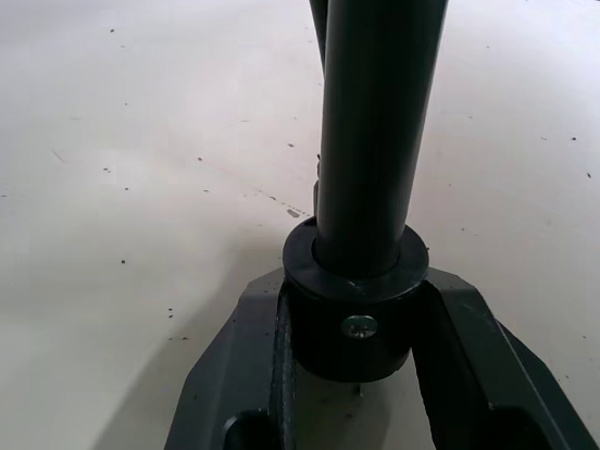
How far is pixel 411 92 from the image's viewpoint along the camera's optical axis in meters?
0.062

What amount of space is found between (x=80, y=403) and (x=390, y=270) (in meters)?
0.068

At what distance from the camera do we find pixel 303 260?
8.1cm

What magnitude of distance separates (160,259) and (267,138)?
6.7 cm

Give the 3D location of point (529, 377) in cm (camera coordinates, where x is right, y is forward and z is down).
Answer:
(3.4, 6.1, 2.3)

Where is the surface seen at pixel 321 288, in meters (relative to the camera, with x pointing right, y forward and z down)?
(0.004, 0.075, 0.011)

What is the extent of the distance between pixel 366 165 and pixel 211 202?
0.078 m

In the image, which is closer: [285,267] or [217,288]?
[285,267]

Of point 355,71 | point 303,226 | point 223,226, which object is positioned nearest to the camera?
point 355,71

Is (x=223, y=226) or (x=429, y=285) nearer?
(x=429, y=285)

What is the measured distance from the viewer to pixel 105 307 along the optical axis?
4.08 inches

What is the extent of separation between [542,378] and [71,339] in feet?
0.312

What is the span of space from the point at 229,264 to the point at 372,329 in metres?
0.053

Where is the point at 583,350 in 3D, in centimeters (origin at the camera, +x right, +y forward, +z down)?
(7.5, 10.9, 3.3)

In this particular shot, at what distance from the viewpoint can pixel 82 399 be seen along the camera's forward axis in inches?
3.43

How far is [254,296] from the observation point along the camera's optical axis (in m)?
0.077

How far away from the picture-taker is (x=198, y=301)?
10.7cm

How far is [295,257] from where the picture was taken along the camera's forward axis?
82 millimetres

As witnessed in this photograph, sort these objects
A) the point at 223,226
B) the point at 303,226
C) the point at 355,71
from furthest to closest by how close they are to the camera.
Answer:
the point at 223,226, the point at 303,226, the point at 355,71

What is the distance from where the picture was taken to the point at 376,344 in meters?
0.078

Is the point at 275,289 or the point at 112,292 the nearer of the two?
the point at 275,289

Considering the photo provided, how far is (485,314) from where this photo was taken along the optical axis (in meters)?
0.070
